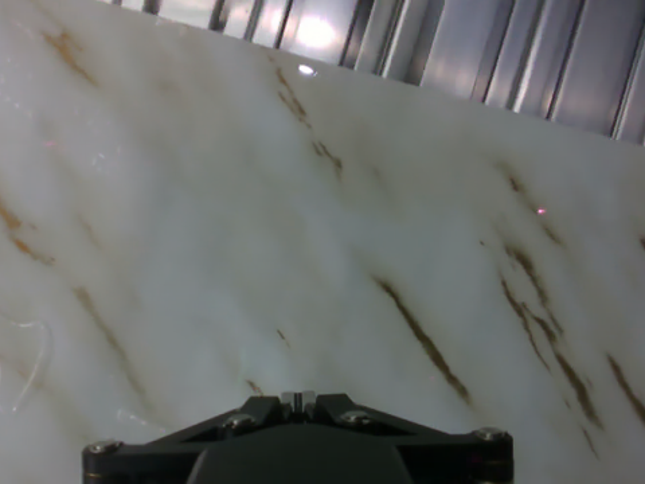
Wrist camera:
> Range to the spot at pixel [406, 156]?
Around 35.8 cm
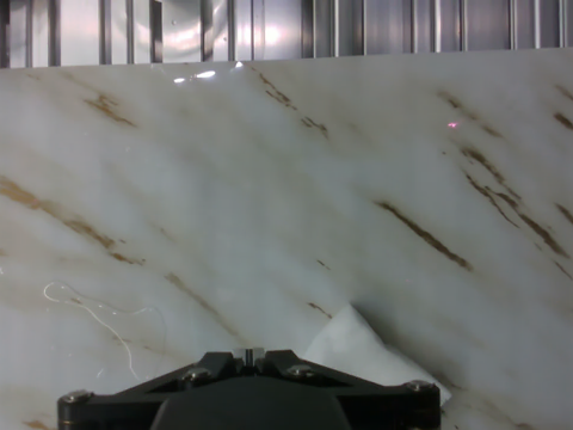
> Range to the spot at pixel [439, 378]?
Around 43.4 cm
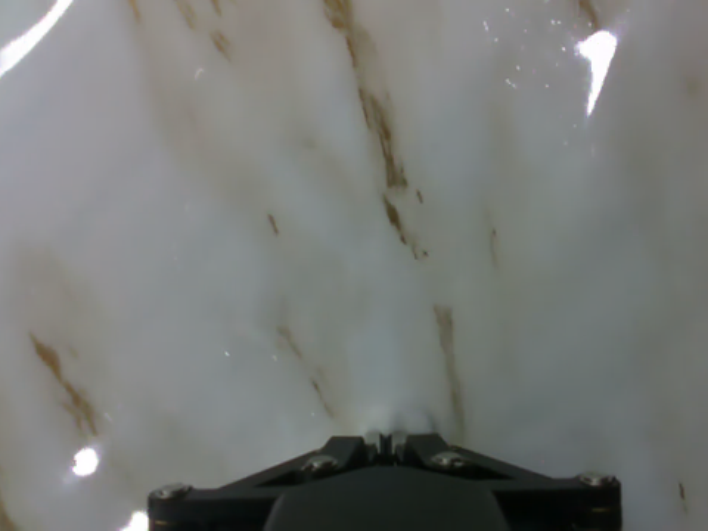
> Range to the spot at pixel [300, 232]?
Around 26.1 cm
